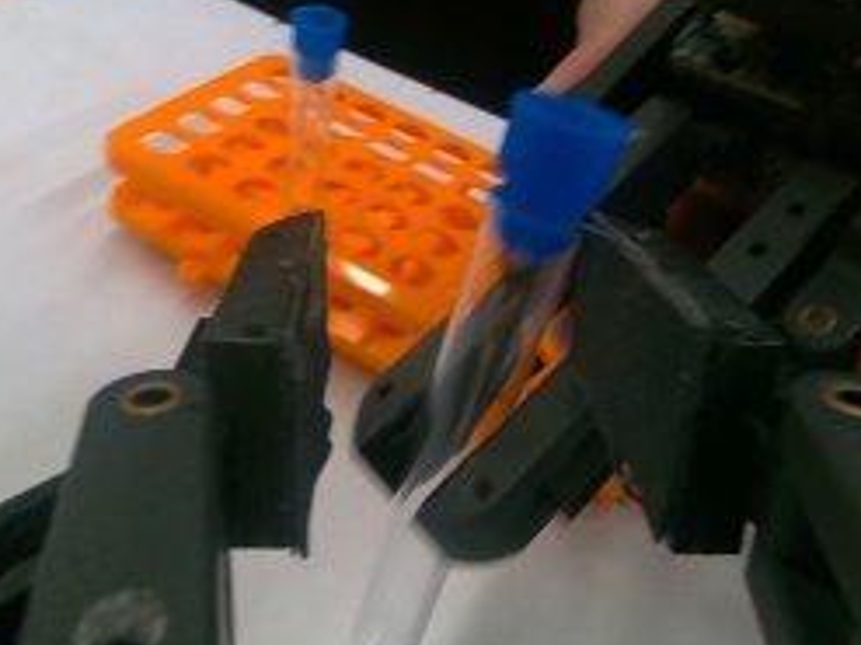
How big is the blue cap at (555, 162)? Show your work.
True span ≈ 2.1 cm
Opposite edges: (526, 251), (576, 99)
Span in pixels = √((576 - 526)² + (251 - 99)²) = 160 px
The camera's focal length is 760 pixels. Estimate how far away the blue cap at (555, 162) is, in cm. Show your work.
Distance from the camera = focal length · true span / span in pixels = 760 · 2.1 / 160 = 10.0 cm
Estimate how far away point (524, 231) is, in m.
0.104
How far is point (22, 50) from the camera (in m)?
0.419
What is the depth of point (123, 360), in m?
0.274
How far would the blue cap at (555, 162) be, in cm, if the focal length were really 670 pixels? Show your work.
Distance from the camera = focal length · true span / span in pixels = 670 · 2.1 / 160 = 8.8 cm
